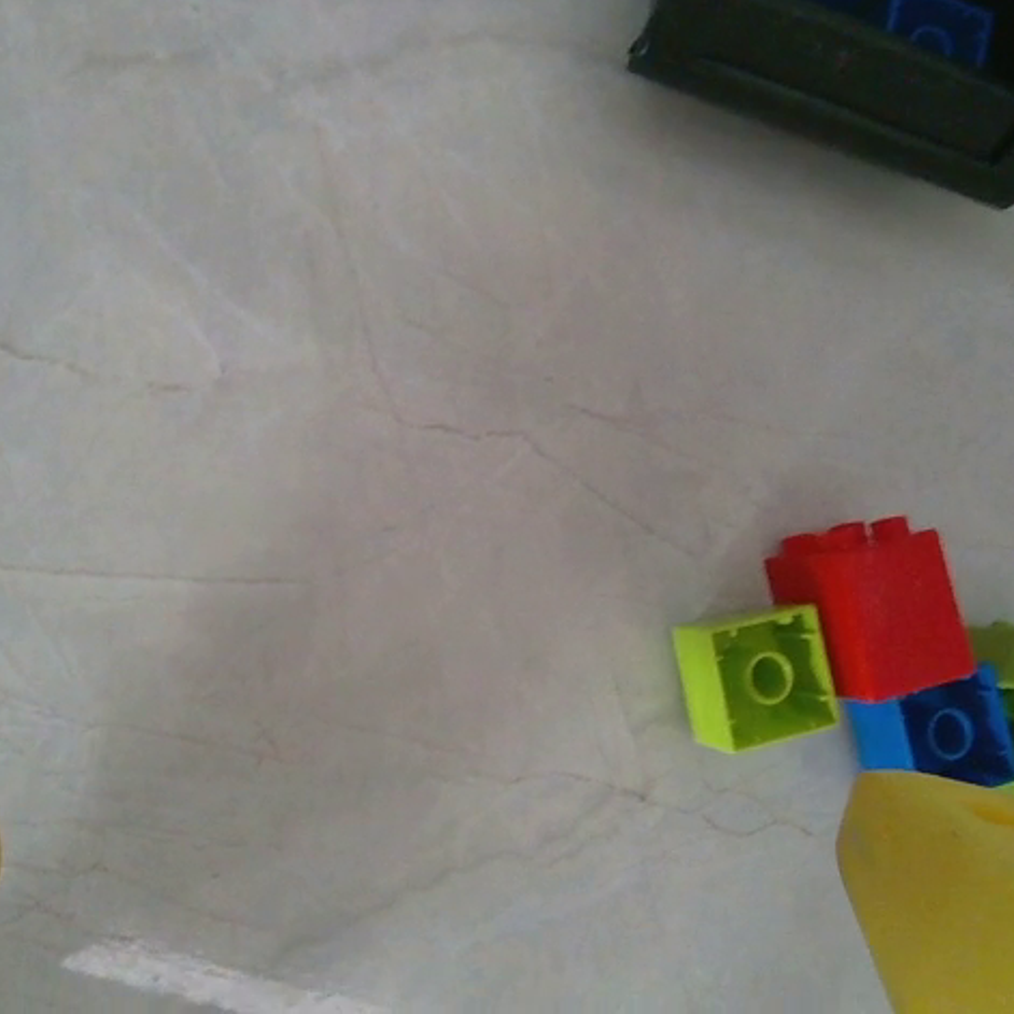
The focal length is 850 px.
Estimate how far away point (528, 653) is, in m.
0.226
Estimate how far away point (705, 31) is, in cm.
21.5
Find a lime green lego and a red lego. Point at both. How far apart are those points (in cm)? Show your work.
Lime green lego: pixel (754, 670), depth ≈ 22.3 cm
Red lego: pixel (879, 582), depth ≈ 21.1 cm
Difference in the image plane ≈ 3.6 cm
Depth difference = 22.3 − 21.1 = 1.2 cm
Total distance = √(difference in the image plane² + depth difference²) = √(3.6² + 1.2²) = 3.8 cm
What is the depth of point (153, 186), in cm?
22.2
